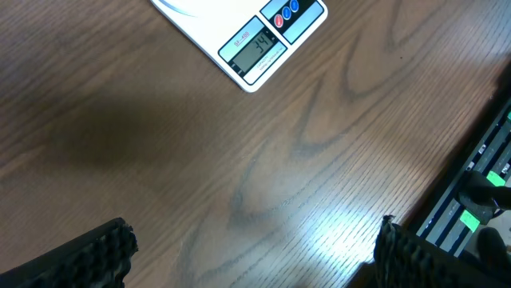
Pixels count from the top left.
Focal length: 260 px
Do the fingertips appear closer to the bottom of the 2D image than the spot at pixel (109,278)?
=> No.
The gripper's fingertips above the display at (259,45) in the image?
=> No.
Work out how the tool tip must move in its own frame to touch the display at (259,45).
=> 0.003 meters to the right; 0.043 meters up; 0.257 meters forward.
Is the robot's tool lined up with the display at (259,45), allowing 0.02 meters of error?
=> No.
